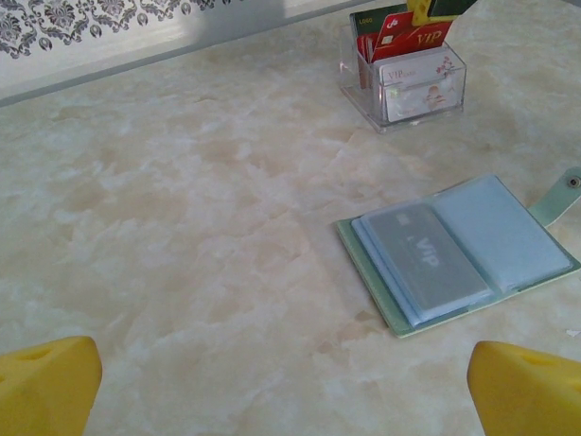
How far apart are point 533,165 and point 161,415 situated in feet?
1.260

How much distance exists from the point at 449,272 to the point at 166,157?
0.915ft

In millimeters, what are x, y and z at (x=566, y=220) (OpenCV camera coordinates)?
(235, 2, 320)

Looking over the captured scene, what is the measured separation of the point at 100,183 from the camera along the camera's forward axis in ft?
1.142

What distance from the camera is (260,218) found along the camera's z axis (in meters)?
0.321

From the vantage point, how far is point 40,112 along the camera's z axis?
0.420m

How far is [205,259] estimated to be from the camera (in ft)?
0.966

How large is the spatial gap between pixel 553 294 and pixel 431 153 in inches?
6.47

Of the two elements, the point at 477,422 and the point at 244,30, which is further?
the point at 244,30

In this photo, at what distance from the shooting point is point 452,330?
25.9 centimetres

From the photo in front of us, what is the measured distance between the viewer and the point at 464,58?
0.491 metres

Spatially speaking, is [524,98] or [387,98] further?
[524,98]

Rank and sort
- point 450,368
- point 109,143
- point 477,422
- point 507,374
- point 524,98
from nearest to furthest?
point 507,374 < point 477,422 < point 450,368 < point 109,143 < point 524,98

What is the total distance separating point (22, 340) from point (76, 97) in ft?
0.994

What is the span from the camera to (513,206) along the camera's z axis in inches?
12.05

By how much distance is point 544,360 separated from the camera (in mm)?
79

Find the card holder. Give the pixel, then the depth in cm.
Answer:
(514, 238), 29.0 cm

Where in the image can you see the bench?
[193,230]

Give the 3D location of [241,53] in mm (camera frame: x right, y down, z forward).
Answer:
(-66, -222, 501)
